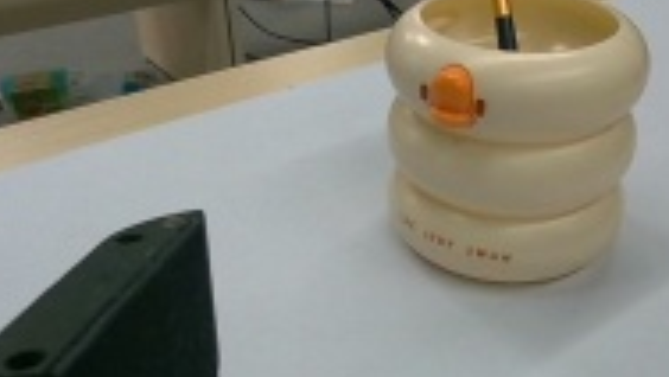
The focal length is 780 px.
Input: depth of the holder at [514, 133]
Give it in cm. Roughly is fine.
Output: approximately 27 cm
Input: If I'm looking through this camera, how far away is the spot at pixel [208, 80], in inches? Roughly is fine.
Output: approximately 22 in
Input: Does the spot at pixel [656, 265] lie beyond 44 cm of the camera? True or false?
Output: false
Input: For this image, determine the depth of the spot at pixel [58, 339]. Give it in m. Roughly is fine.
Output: approximately 0.07 m
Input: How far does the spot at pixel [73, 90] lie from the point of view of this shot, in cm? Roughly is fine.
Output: approximately 210 cm
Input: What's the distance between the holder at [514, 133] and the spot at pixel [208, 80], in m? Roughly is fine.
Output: approximately 0.33 m
